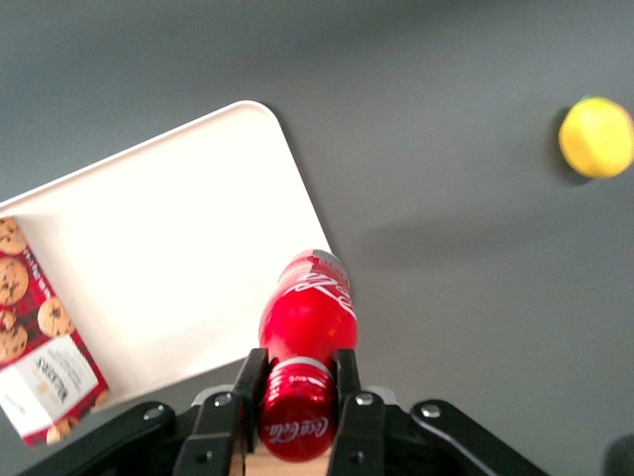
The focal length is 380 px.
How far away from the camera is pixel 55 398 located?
0.388 m

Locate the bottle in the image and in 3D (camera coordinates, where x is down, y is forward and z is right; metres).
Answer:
(305, 323), at (0.036, 0.163, -0.007)

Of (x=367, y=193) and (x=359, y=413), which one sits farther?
(x=367, y=193)

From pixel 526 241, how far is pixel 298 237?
255mm

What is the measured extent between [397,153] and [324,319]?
281 millimetres

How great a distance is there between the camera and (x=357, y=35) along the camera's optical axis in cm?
38.3

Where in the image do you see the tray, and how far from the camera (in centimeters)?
(168, 268), 42.7 centimeters

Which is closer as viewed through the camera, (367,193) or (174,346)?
(367,193)

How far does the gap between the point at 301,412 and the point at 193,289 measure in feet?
1.119

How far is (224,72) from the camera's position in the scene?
390 millimetres

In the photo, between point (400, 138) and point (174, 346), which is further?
point (174, 346)

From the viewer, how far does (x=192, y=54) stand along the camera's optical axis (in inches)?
15.20

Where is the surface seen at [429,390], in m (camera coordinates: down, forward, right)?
(0.183, 0.459, 0.130)

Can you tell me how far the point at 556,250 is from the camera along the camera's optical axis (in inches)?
16.84

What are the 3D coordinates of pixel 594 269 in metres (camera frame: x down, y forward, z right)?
(0.035, 0.432, 0.313)

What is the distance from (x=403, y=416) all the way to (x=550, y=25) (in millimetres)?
435

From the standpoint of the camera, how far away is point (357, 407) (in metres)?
0.104

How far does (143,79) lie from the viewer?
39.1cm

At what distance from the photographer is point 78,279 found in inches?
16.90
